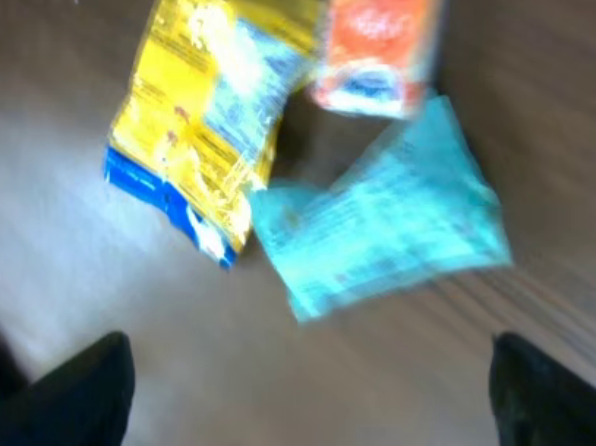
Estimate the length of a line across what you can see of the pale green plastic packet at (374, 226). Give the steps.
True size ≈ 10.6 cm
Opposite edges: (279, 271), (481, 176)
Size in pixels = √((481 − 279)² + (271 − 176)²) = 223 px
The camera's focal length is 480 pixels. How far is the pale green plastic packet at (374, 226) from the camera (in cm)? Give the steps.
Distance = focal length × true size / size in pixels = 480 × 10.6 / 223 = 22.8 cm
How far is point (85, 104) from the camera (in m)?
0.355
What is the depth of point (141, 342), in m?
0.357
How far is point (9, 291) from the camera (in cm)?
43.3
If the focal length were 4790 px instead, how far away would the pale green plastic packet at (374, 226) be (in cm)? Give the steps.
Distance = focal length × true size / size in pixels = 4790 × 10.6 / 223 = 227.7 cm
